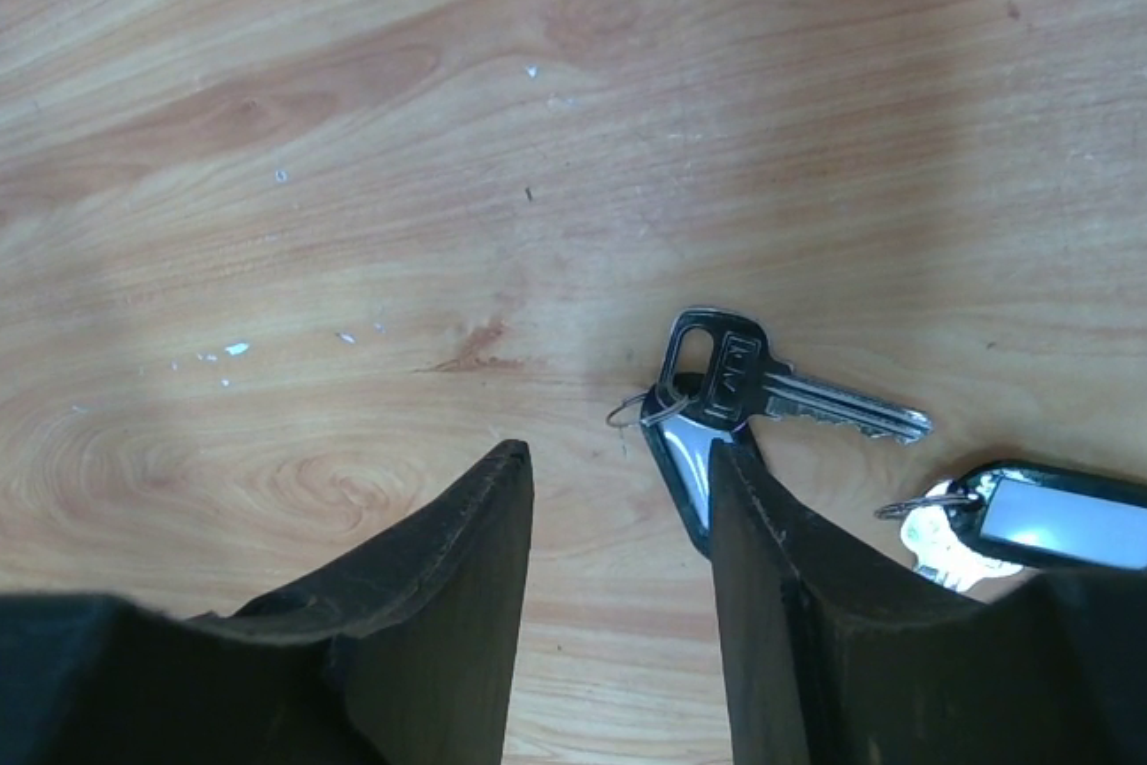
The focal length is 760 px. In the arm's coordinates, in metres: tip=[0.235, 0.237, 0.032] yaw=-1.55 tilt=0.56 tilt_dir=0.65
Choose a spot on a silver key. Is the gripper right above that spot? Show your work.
Silver key: pixel (751, 386)
Spot straight below the gripper: (626, 409)
Gap right in the picture ≈ 0.028 m
Gap up in the picture ≈ 0.011 m
Picture right, in the arm's axes = (cos(yaw), sin(yaw)) = (cos(-1.55), sin(-1.55)) = (0.021, -1.000)
Picture up, in the arm's axes = (-sin(yaw), cos(yaw)) = (1.000, 0.021)
Move = gap right · picture right + gap up · picture up = 0.028 · (0.021, -1.000) + 0.011 · (1.000, 0.021) = (0.012, -0.028) m
New position = tip + move = (0.235, 0.237) + (0.012, -0.028) = (0.247, 0.209) m
Distance to move = √(0.012² + (-0.028)²) = 0.030 m
Lined up (within 0.02 m)? 0.030 ≥ 0.02, so no
